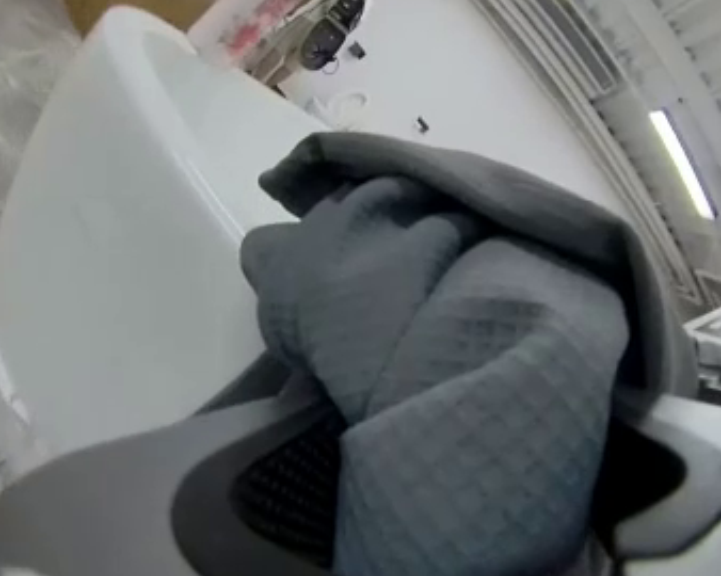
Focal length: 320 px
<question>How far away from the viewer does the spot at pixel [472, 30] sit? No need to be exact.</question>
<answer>~104 in</answer>
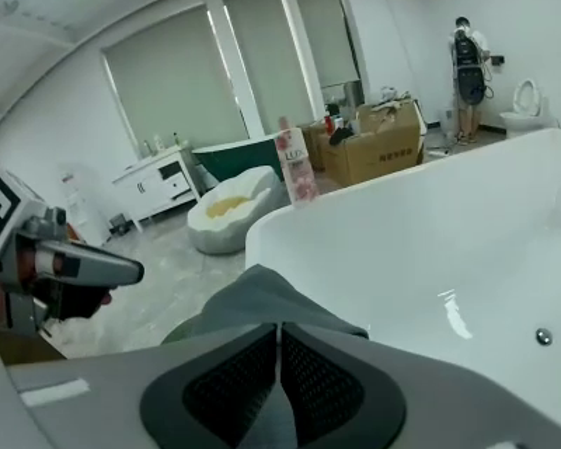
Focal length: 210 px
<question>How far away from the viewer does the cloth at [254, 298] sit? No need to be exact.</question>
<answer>~8 in</answer>
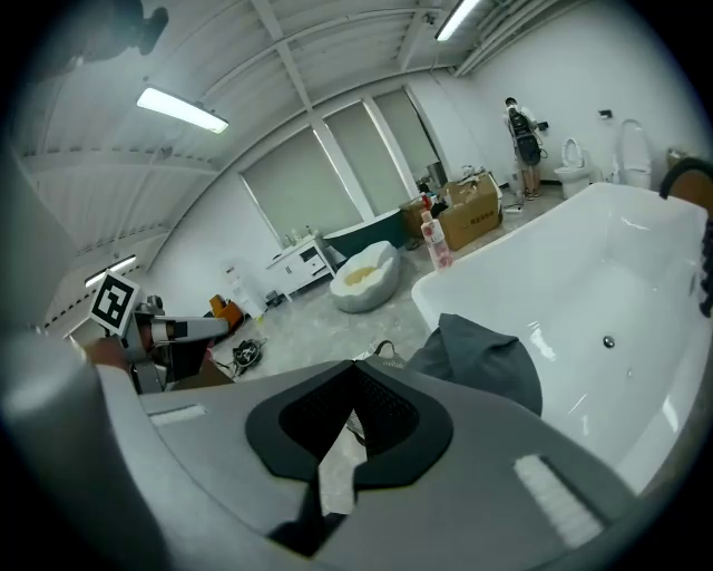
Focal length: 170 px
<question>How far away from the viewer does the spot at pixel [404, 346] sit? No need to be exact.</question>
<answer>~41 in</answer>
